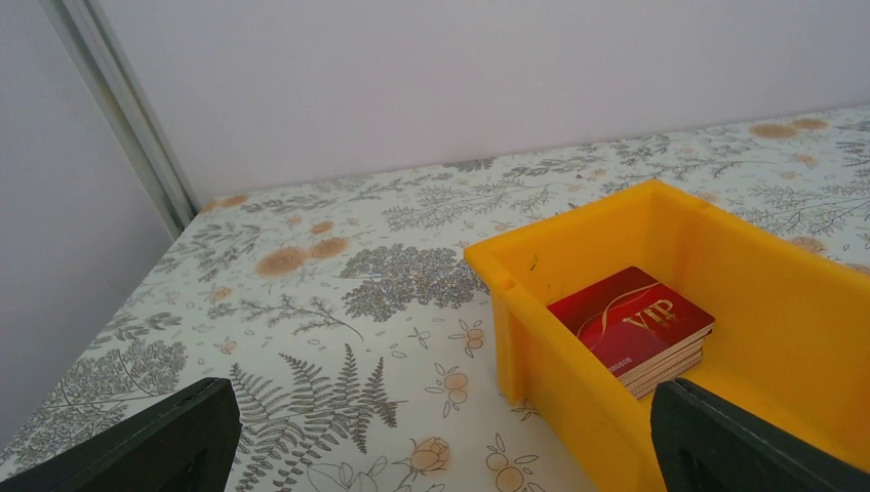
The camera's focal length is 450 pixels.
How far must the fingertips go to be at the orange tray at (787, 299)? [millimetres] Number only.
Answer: 171
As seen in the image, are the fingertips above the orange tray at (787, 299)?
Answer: no
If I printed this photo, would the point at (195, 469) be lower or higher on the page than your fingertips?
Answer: lower
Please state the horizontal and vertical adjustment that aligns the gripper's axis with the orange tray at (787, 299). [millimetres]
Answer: right: 145 and down: 28
